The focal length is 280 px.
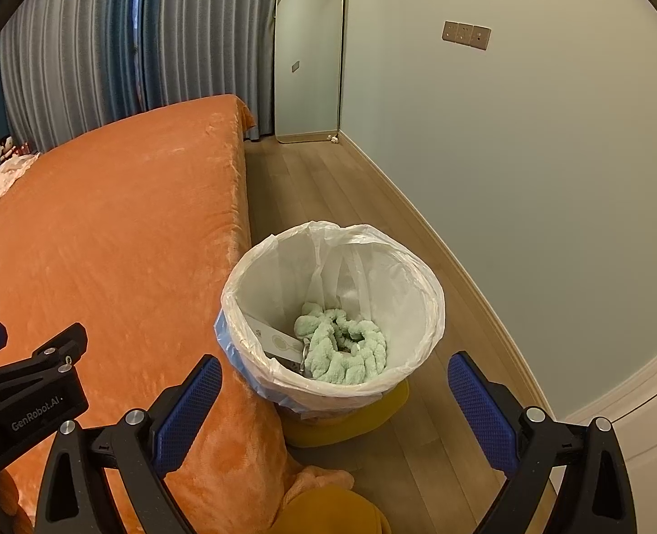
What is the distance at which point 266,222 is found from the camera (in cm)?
124.5

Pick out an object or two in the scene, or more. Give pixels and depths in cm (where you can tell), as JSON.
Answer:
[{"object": "standing mirror", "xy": [309, 61]}, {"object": "wall", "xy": [538, 165], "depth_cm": 60.9}, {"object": "pale green fluffy cloth", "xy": [343, 346]}, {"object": "white card", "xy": [275, 344], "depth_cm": 36.3}]

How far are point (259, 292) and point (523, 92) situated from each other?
900 millimetres

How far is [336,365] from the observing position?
0.37 m

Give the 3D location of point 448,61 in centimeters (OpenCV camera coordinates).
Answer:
(46.0, -81.8, 81.1)

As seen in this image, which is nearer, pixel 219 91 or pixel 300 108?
pixel 219 91

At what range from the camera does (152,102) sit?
144.3cm

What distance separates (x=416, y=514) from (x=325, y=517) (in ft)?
1.75

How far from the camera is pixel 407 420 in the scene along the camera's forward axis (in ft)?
2.26

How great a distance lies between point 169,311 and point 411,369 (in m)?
0.30

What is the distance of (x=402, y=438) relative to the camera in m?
0.65

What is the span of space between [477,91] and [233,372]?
1.07 meters

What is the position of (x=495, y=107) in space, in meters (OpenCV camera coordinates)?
(0.542, -0.534, 0.695)

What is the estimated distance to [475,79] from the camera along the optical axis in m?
0.73

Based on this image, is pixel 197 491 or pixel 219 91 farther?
pixel 219 91

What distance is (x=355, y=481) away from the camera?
0.56 m

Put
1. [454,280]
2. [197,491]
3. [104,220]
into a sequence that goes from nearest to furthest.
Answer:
[197,491] < [104,220] < [454,280]

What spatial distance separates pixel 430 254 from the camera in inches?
46.19
